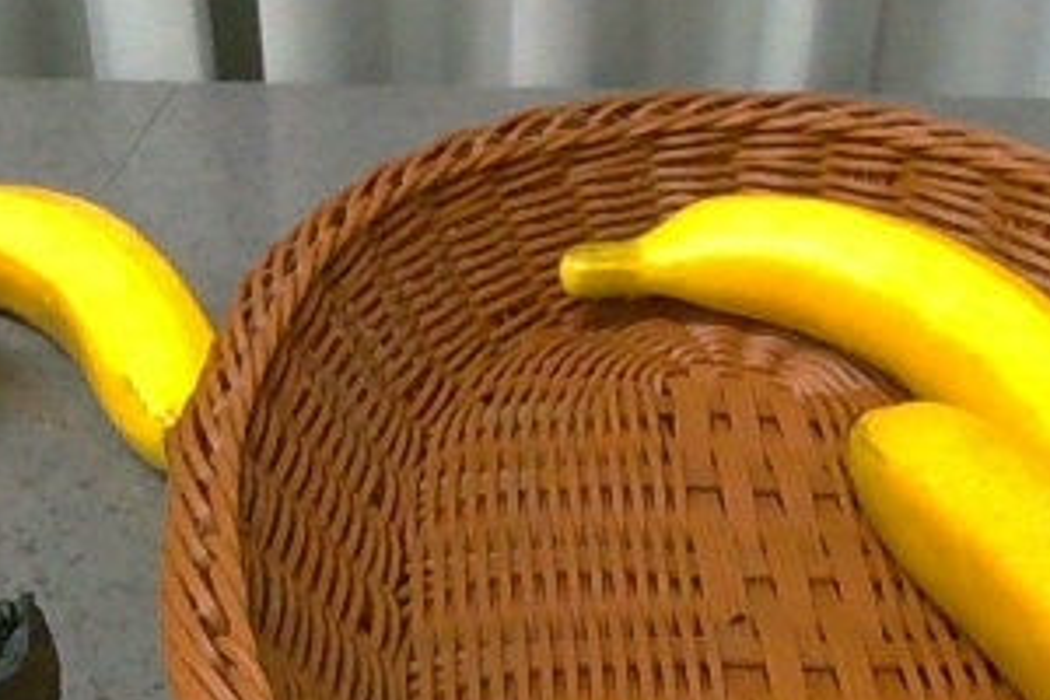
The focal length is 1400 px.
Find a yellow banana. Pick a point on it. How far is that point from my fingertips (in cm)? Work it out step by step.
Where the fingertips would meet: pixel (573, 627), depth ≈ 10.0 cm
Yellow banana: pixel (36, 253), depth ≈ 41.8 cm
Ahead = object depth - fingertip depth = 41.8 - 10.0 = 31.8 cm
Right of the fingertips ≈ -13.6 cm
Down from the fingertips ≈ -4.1 cm
Distance = √(ahead² + right² + down²) = √(31.8² + (-13.6)² + (-4.1)²) = 34.8 cm
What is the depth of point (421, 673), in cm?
29.8
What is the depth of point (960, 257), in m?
0.38
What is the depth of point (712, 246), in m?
0.41
